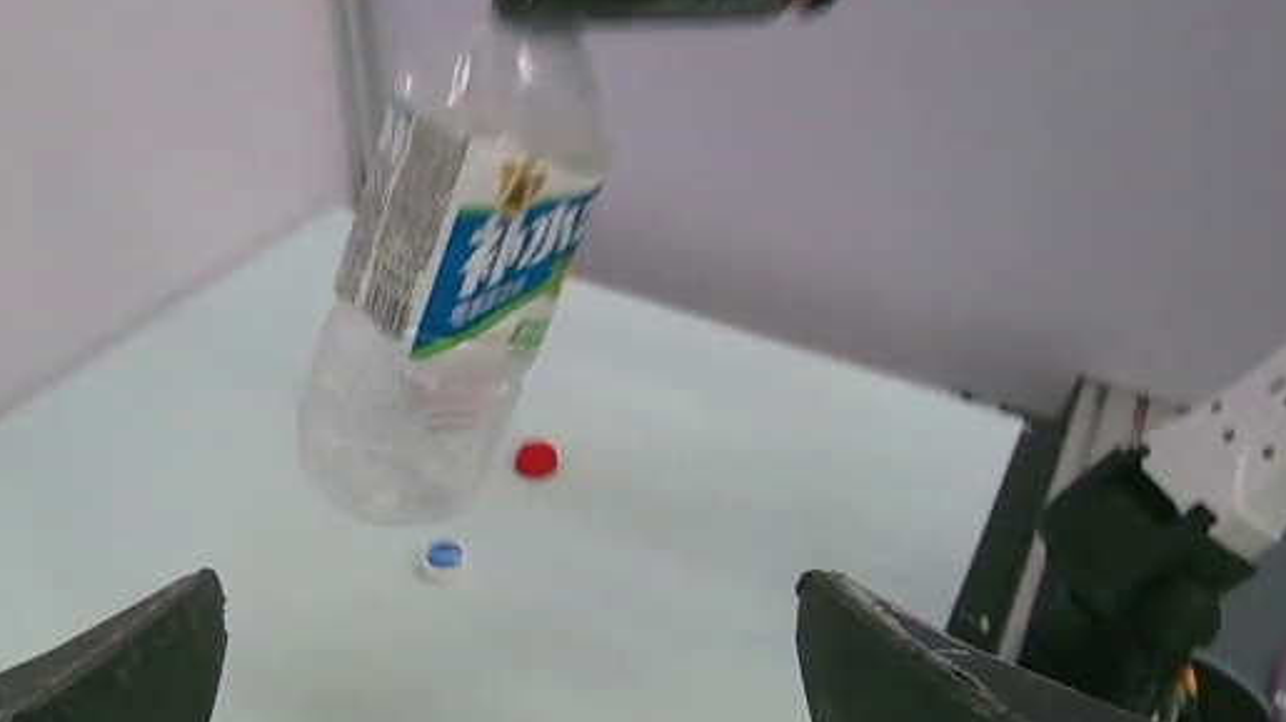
Prompt: Work out how long the white-capped bottle at pixel <493, 156> is. Tell me briefly.
Response: At full length, the white-capped bottle at pixel <493, 156> measures close to 0.173 meters.

Prompt: Let's figure out how wide the white-capped bottle at pixel <493, 156> is. Tell me briefly.
Response: The real width of the white-capped bottle at pixel <493, 156> is roughly 0.070 meters.

Prompt: How far from the camera would you say the white-capped bottle at pixel <493, 156> is? Tell me briefly.
Response: The estimated depth of the white-capped bottle at pixel <493, 156> from the camera is 0.289 meters.

